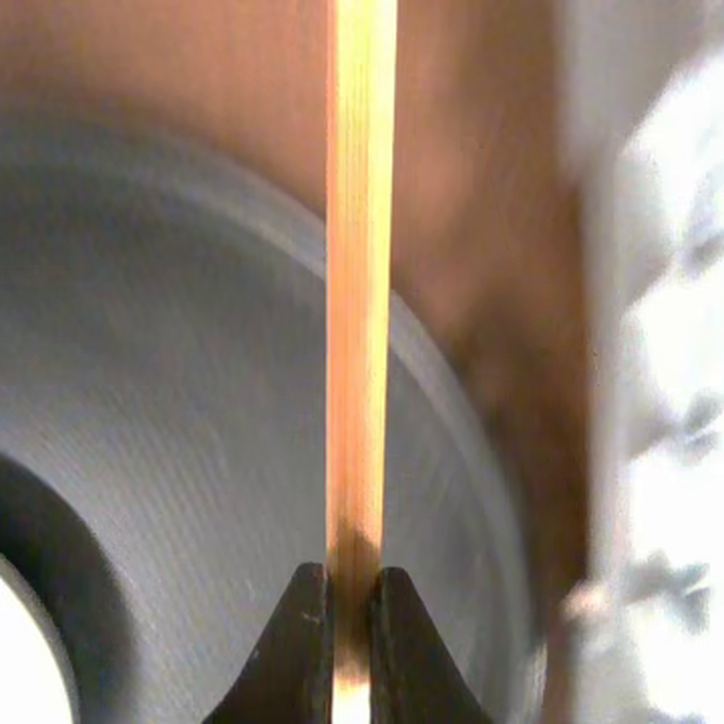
Q1. Please report the left/right offset of the large round black tray at pixel column 115, row 403 from the gripper. (in cm) Reply in plain English.
A1. About 8.0 centimeters to the left, I think.

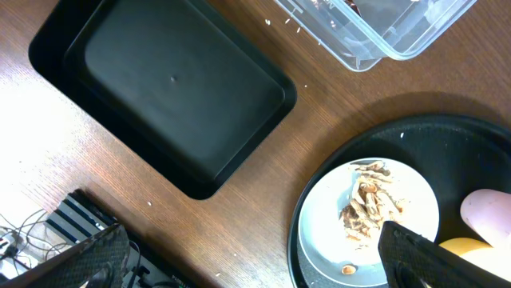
Q2. Please report the left/right offset of the black rectangular tray at pixel column 167, row 88 from the gripper. (in cm) Reply in plain English.
A2. About 11.9 centimeters to the left, I think.

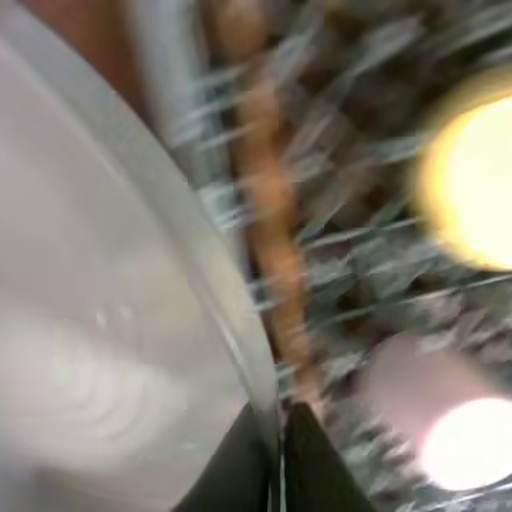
Q3. Please report the left/right offset of the chopsticks at pixel column 266, row 243 from the gripper. (in cm) Reply in plain English.
A3. About 0.7 centimeters to the left, I think.

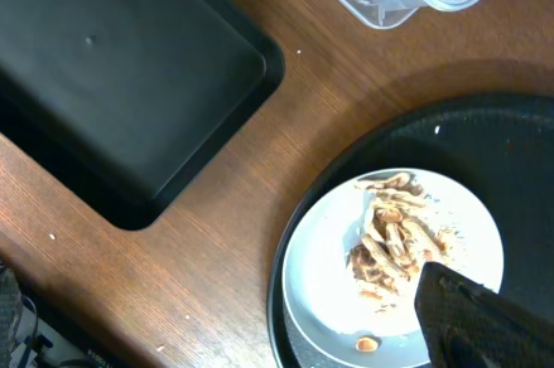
Q4. Please report the left/right offset of the plate at pixel column 323, row 291 from the gripper. (in cm) Reply in plain English.
A4. About 9.0 centimeters to the right, I think.

